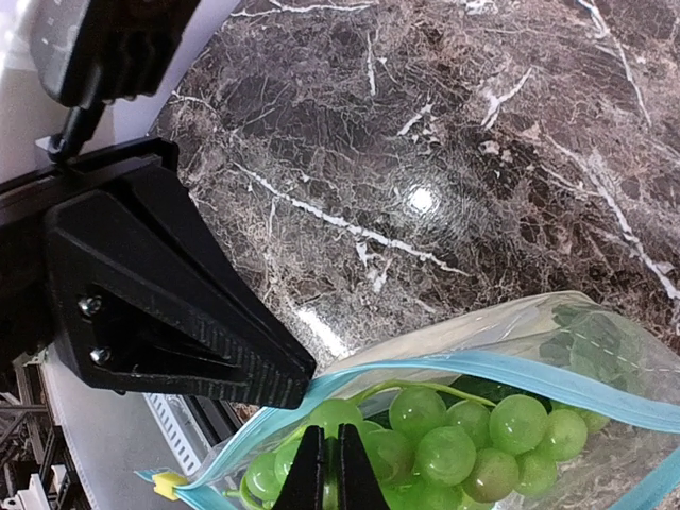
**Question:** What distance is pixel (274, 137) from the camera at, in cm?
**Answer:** approximately 36.9 cm

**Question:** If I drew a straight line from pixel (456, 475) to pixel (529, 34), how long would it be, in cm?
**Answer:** approximately 32.6 cm

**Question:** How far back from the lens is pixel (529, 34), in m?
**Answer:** approximately 0.242 m

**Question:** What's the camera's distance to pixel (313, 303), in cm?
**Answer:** approximately 30.6 cm

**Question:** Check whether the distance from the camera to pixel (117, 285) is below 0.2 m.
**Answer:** yes

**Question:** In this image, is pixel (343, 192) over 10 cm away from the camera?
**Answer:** yes

